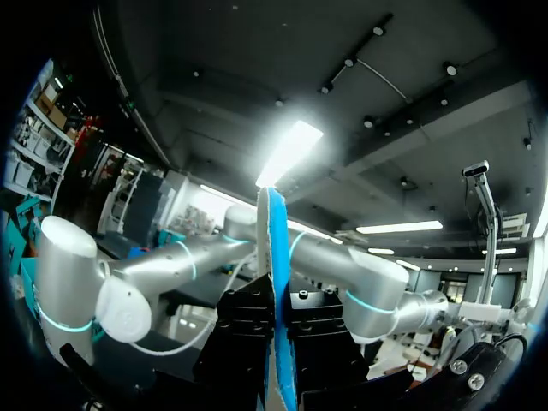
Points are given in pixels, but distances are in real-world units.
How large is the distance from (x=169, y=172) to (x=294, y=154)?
4110mm

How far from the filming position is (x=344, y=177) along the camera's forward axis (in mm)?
2800

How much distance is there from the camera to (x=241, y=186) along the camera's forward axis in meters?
4.88

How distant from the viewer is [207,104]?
2478 mm

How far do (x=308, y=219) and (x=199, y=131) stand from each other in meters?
3.59

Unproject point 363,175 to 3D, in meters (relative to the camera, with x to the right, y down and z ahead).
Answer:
(1.440, -0.601, 2.813)

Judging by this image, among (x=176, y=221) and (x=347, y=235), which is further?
(x=347, y=235)

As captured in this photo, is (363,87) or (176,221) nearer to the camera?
(363,87)

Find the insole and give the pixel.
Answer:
(276,258)

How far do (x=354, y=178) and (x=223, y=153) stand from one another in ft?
9.42

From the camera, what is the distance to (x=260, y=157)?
355.2 cm

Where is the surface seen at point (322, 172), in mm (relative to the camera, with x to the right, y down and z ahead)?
(789, -687, 3179)

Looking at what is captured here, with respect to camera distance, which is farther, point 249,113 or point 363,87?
point 249,113

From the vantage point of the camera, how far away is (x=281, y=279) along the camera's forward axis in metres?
0.09

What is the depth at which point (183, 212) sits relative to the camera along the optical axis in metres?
4.57

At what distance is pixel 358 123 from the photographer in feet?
6.66

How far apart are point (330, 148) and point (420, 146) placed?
1.45 m

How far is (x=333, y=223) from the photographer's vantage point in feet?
16.88
